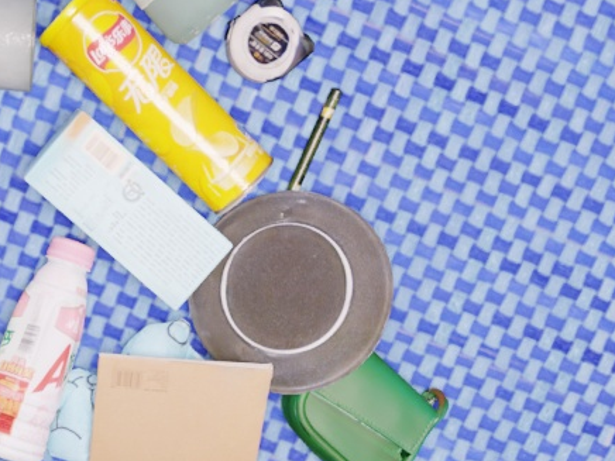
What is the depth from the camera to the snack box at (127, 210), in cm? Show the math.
Edge pixels: (49, 141), (206, 278)
Real size across the line of sight ≈ 17.5 cm
Apparent size = √((206 − 49)² + (278 − 141)²) = 208 px
Focal length ≈ 1290 px
Distance from the camera = focal length × real size ÷ apparent size = 1290 × 17.5 ÷ 208 = 108.5 cm
